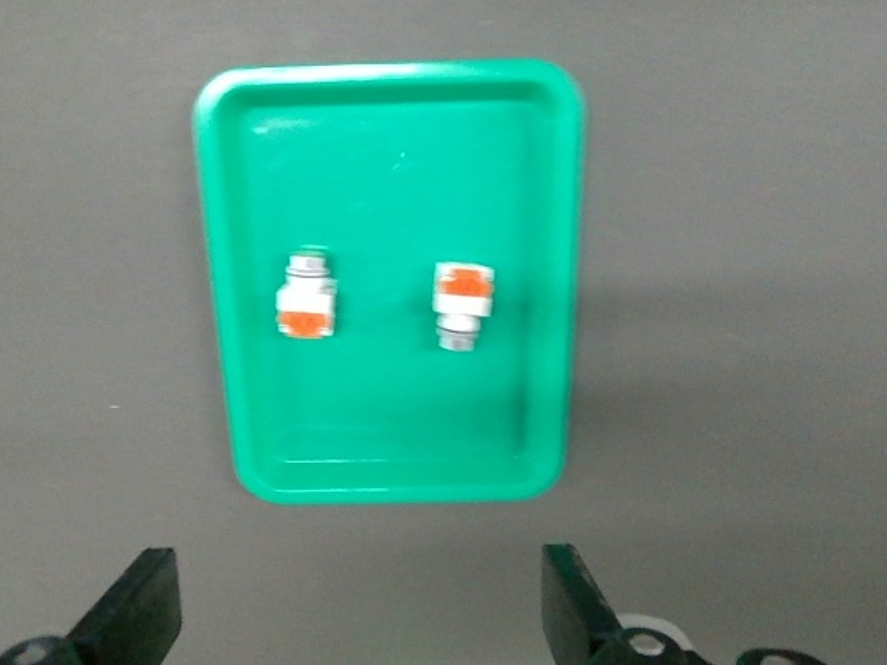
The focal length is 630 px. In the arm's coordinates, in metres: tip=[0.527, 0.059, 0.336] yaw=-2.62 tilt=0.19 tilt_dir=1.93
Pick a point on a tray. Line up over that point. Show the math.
Tray: pixel (399, 442)
Where the gripper would land: (401, 314)
Error right in the picture ≈ -0.003 m
Error up in the picture ≈ -0.110 m
Picture right, in the arm's axes = (cos(yaw), sin(yaw)) = (cos(-2.62), sin(-2.62)) = (-0.867, -0.498)
Picture up, in the arm's axes = (-sin(yaw), cos(yaw)) = (0.498, -0.867)
Move = error right × picture right + error up × picture up = -0.003 × (-0.867, -0.498) + (-0.110) × (0.498, -0.867) = (-0.052, 0.097) m
Goal = tip + move = (0.527, 0.059) + (-0.052, 0.097) = (0.475, 0.156) m
Length of the move = √((-0.052)² + 0.097²) = 0.110 m
Lined up before the move (within 0.02 m)? 0.110 ≥ 0.02, so no
